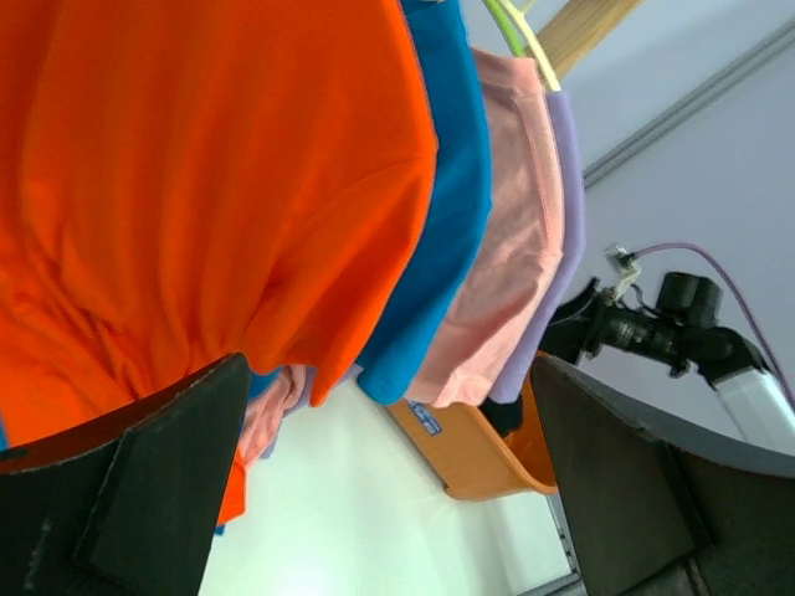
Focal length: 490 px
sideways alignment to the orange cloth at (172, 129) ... left: 15.5 cm
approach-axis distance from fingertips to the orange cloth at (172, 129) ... 22.1 cm
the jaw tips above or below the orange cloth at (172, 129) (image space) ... below
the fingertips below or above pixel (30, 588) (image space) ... above
